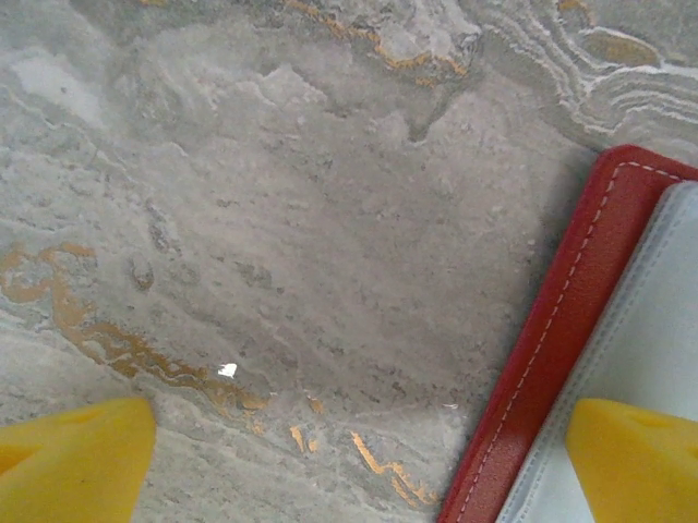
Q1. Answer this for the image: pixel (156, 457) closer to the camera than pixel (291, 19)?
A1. no

